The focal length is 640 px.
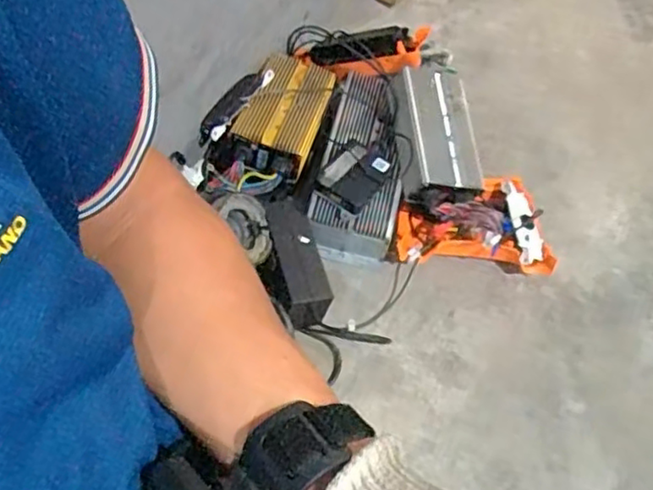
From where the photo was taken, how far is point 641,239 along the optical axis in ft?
3.59

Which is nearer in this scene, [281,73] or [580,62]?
[281,73]

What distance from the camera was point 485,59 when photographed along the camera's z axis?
128.0 centimetres

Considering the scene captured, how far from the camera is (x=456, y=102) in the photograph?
1.05 metres

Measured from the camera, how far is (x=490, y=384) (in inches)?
37.90

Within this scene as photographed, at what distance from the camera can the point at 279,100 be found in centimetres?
102.6

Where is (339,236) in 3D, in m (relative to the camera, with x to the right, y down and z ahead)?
(0.021, -0.013, 1.039)

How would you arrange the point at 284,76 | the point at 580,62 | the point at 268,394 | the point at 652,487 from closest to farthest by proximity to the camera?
1. the point at 268,394
2. the point at 652,487
3. the point at 284,76
4. the point at 580,62

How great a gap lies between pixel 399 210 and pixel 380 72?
0.24 meters

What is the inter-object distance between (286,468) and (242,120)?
79.0cm

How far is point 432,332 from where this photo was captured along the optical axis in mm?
976

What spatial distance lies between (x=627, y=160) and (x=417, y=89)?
0.43m

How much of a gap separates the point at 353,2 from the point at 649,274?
0.78 metres

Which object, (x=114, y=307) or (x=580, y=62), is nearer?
(x=114, y=307)

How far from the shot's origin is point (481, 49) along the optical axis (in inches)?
50.77

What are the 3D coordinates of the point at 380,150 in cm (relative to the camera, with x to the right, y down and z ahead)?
(8.8, -15.4, 104.0)

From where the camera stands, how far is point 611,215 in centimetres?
112.2

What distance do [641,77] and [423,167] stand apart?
22.11 inches

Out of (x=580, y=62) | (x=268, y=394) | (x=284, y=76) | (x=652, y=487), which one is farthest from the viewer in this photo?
(x=580, y=62)

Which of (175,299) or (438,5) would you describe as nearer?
(175,299)

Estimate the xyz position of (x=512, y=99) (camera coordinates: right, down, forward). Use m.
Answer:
(0.362, -0.284, 1.239)

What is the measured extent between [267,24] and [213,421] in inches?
35.41

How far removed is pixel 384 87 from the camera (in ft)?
3.60
